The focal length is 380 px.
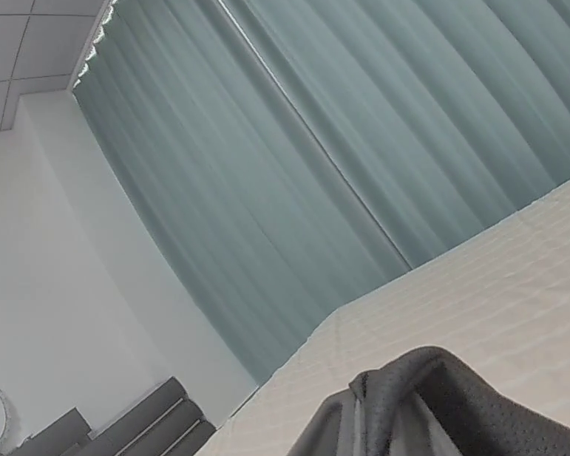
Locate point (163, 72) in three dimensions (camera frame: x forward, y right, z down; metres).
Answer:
(2.322, -0.805, -0.970)

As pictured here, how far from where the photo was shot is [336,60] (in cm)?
166.3

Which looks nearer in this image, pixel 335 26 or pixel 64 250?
pixel 335 26

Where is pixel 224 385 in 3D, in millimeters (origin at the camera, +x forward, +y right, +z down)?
(2689, -454, 1120)

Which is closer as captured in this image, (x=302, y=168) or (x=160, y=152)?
(x=302, y=168)

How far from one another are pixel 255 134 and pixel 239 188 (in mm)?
354

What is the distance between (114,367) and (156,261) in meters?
0.80

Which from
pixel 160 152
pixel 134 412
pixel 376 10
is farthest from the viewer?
pixel 160 152

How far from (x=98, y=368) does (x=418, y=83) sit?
98.60 inches

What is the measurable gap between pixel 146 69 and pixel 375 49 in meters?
1.60

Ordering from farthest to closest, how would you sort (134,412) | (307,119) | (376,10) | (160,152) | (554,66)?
1. (160,152)
2. (134,412)
3. (307,119)
4. (376,10)
5. (554,66)

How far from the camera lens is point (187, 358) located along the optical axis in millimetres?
2633

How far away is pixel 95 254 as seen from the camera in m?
2.64

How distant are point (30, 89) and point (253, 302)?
2424 millimetres

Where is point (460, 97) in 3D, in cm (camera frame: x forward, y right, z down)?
(140.9, 71.3, -53.9)

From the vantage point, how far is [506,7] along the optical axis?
1177mm

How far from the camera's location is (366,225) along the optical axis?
1.87 meters

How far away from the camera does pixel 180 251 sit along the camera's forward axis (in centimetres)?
278.4

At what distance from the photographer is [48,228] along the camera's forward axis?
2643mm

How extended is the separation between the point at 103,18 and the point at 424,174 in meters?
2.52

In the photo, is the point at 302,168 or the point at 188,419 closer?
the point at 302,168

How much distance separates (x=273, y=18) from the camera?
176.9 cm

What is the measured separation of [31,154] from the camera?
2.80 meters
